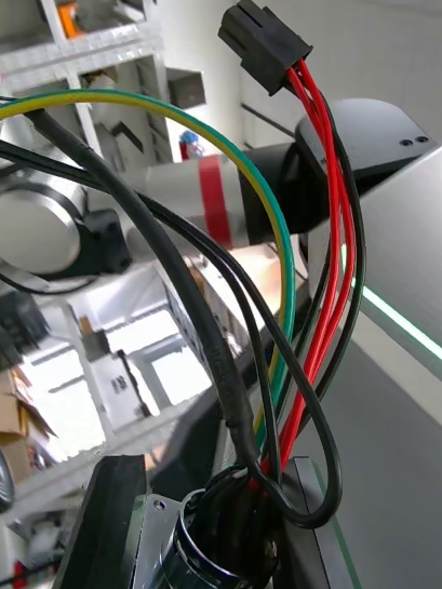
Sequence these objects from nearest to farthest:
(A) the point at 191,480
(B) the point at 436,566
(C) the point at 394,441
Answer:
(B) the point at 436,566 < (C) the point at 394,441 < (A) the point at 191,480

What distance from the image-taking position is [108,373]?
9.827ft

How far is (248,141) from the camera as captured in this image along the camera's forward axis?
11.467 ft

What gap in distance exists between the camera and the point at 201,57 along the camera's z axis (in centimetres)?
279.5

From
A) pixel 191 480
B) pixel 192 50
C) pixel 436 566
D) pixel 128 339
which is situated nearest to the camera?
pixel 436 566

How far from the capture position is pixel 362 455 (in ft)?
0.581

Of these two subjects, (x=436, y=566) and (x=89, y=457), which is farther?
(x=89, y=457)

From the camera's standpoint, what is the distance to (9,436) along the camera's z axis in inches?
104.10

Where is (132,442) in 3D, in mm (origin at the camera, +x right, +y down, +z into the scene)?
(-554, 925, 2671)

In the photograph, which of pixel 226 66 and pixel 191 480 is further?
pixel 226 66

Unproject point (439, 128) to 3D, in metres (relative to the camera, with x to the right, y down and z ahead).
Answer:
(0.944, -0.722, 1.801)

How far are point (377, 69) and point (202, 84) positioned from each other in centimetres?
113.0

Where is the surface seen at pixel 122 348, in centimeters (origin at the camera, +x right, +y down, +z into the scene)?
(-74.9, 41.0, 324.3)

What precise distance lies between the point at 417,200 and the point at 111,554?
0.213 meters

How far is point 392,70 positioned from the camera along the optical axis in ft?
6.188

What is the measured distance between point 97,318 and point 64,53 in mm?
1827

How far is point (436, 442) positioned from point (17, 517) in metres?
2.753

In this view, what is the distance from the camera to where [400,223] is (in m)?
0.217

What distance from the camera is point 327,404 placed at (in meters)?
0.195

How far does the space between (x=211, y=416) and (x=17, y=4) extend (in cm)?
259.5

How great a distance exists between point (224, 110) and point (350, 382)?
10.752 ft

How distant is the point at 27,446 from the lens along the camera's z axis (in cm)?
271.3
